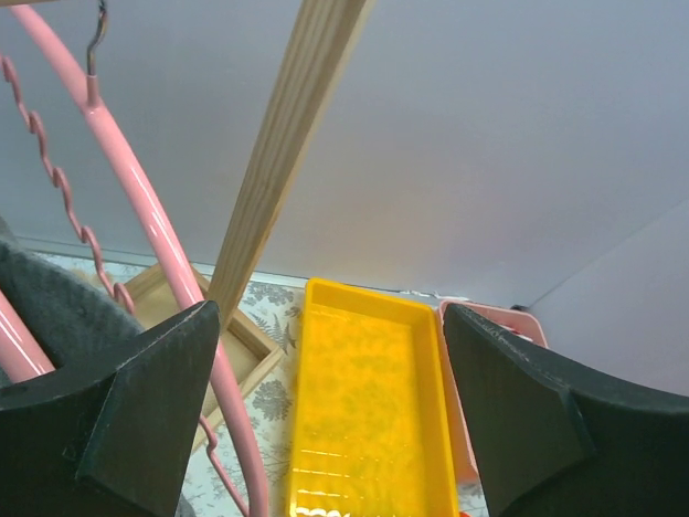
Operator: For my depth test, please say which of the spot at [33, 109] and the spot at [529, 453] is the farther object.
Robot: spot at [33, 109]
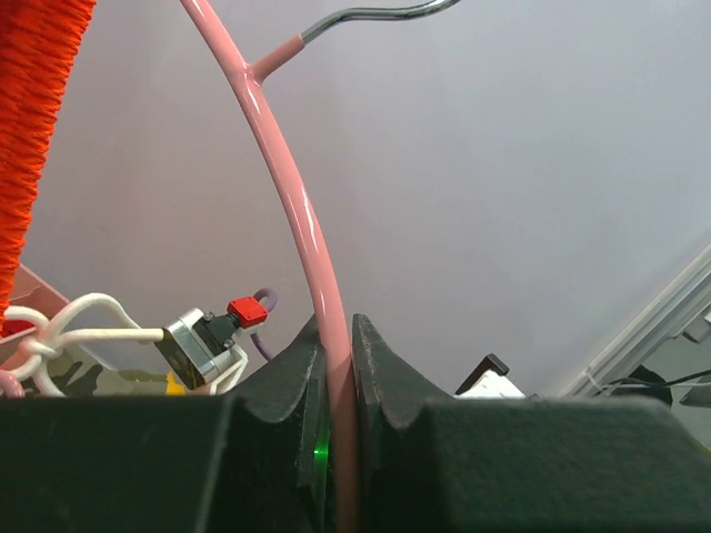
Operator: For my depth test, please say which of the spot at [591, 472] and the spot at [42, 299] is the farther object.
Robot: spot at [42, 299]
